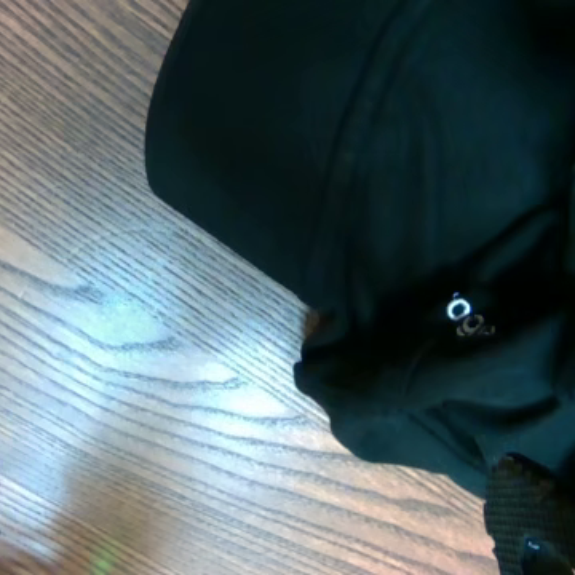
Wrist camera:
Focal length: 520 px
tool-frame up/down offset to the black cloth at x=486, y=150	0.04 metres up
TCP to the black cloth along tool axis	0.08 metres
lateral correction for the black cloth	Right
